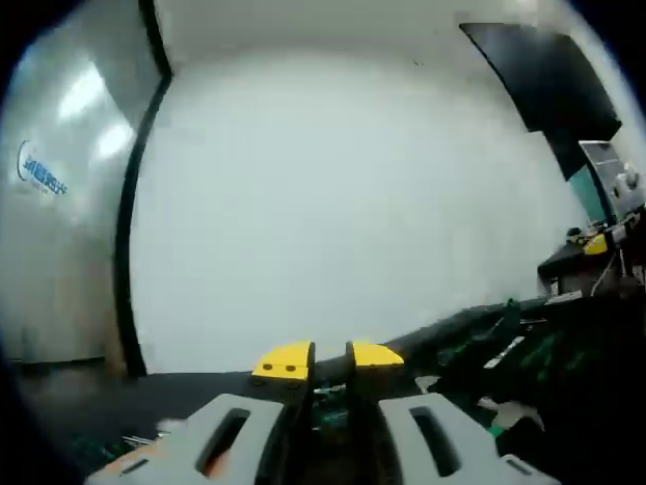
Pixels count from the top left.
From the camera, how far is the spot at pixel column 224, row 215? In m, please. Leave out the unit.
0.672

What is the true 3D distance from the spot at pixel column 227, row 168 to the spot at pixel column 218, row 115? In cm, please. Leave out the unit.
32.1

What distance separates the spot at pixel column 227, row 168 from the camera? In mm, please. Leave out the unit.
718

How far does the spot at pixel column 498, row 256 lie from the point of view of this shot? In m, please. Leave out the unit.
0.777

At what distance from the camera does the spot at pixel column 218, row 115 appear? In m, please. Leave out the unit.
0.778

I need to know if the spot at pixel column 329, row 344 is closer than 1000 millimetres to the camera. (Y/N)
Y.

